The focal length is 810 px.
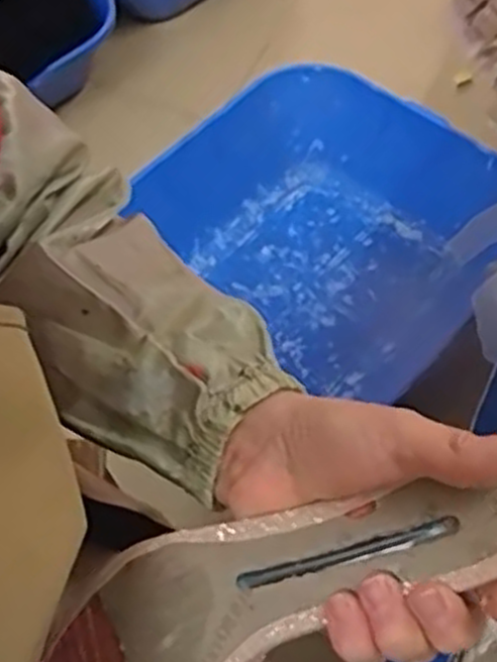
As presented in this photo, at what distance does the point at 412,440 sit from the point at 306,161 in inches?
46.56

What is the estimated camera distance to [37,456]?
28.1 centimetres

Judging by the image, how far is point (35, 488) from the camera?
0.900 ft

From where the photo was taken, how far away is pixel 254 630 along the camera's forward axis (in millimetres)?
299

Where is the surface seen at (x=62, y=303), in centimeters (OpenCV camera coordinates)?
(-8.2, -1.1, 37.2)

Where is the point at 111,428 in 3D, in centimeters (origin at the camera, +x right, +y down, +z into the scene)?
(-5.9, 4.4, 36.2)

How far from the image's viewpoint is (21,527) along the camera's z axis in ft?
0.86

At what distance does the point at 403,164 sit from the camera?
4.376 ft

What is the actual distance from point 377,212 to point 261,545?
111.8 centimetres

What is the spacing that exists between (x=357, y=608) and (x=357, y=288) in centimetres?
103.8

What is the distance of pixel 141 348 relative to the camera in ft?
1.17

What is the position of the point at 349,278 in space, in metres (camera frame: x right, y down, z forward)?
(0.168, -0.084, 1.321)

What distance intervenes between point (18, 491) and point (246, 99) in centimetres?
115.6

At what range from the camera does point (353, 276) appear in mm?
1322

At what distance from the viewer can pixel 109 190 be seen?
0.43 meters

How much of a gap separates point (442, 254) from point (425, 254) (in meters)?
0.03

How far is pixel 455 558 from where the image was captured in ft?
0.96
